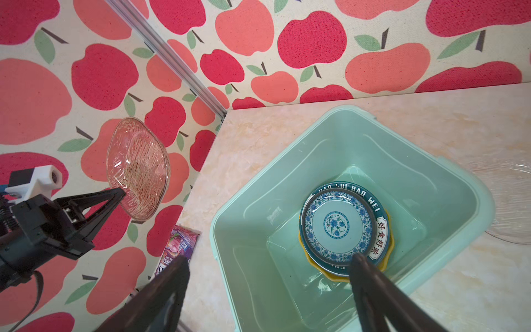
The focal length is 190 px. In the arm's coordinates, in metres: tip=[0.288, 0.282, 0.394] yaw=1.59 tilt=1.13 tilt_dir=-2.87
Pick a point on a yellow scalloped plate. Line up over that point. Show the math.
Yellow scalloped plate: pixel (336, 278)
Spot straight below the gripper: (355, 285)
Offset right in the image ≈ -0.029 m
Offset up in the image ≈ 0.011 m
Image right, in the arm's axes = (cos(yaw), sin(yaw)) = (cos(1.59), sin(1.59)) = (-0.019, 1.000)
Image up, in the arm's axes = (-sin(yaw), cos(yaw)) = (-1.000, -0.019)
Move = offset right × image right + offset up × image up = -0.029 × (-0.019, 1.000) + 0.011 × (-1.000, -0.019) = (-0.010, -0.029) m
New position = tip + move = (0.288, 0.282) + (-0.010, -0.029) = (0.278, 0.253) m
Length of the move = √((-0.010)² + (-0.029)²) = 0.031 m
Lined up to begin with (within 0.02 m)? 0.031 ≥ 0.02, so no
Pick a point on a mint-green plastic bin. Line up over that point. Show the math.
Mint-green plastic bin: pixel (437, 202)
Spot straight below the gripper: (355, 285)
Offset right in the image ≈ 0.156 m
Offset up in the image ≈ 0.092 m
Image right, in the arm's axes = (cos(yaw), sin(yaw)) = (cos(1.59), sin(1.59)) = (-0.019, 1.000)
Image up, in the arm's axes = (-sin(yaw), cos(yaw)) = (-1.000, -0.019)
Move = offset right × image right + offset up × image up = 0.156 × (-0.019, 1.000) + 0.092 × (-1.000, -0.019) = (-0.095, 0.154) m
New position = tip + move = (0.288, 0.282) + (-0.095, 0.154) = (0.193, 0.436) m
Length of the move = √((-0.095)² + 0.154²) = 0.181 m
Lined up to begin with (within 0.02 m)? 0.181 ≥ 0.02, so no
